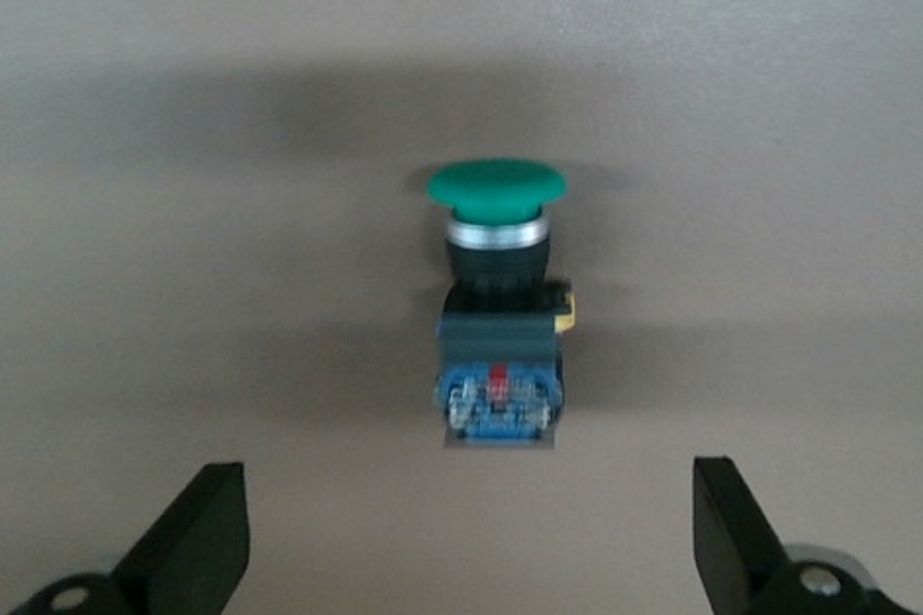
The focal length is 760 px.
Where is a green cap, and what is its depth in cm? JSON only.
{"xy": [500, 192], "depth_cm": 20.1}
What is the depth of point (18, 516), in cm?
25.2
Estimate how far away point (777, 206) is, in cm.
22.0
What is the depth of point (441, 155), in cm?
22.2
